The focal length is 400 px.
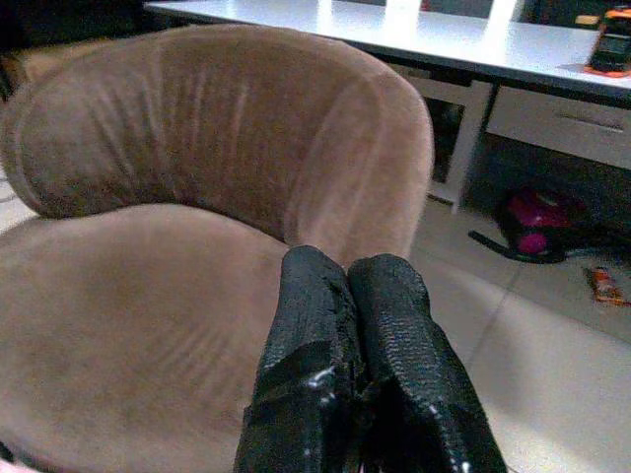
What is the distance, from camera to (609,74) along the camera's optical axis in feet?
2.04

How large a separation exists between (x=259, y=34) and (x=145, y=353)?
62.8 cm

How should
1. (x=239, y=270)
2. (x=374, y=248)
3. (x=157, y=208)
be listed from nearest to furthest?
(x=374, y=248) < (x=239, y=270) < (x=157, y=208)

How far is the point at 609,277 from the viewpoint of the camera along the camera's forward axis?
129.3cm

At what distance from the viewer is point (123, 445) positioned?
0.47 metres

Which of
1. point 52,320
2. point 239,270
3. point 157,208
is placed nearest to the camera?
point 52,320

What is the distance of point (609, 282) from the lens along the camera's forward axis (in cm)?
127.8

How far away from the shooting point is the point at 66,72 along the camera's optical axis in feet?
2.61

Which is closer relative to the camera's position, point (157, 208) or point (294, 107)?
point (294, 107)

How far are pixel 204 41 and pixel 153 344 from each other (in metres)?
0.61

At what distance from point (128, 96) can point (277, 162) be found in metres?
0.36

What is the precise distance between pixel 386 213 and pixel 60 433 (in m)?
0.47

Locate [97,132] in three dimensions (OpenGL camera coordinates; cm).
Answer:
(-44.7, 20.4, -81.4)

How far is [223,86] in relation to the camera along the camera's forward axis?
793 mm

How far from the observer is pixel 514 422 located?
0.91 m

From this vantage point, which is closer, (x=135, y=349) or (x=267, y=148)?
(x=135, y=349)

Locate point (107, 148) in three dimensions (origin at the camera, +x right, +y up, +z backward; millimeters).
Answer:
(-433, 175, -830)

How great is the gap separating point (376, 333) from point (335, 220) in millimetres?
453

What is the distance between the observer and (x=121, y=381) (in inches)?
20.11

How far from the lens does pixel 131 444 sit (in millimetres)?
467

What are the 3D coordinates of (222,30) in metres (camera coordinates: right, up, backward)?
(-0.195, 0.426, -0.836)

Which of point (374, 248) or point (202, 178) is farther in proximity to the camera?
point (202, 178)

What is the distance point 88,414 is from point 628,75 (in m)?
0.91
